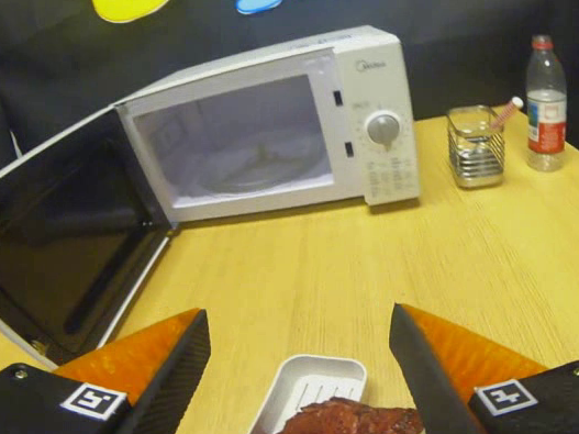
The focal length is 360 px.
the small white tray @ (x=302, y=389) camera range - 0.257 m
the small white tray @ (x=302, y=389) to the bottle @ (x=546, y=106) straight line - 0.471 m
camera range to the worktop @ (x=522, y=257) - 0.303 m
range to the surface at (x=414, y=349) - 0.111 m
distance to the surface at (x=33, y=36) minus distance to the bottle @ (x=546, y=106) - 0.338 m
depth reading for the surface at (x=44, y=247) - 0.302 m
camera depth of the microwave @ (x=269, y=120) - 0.462 m
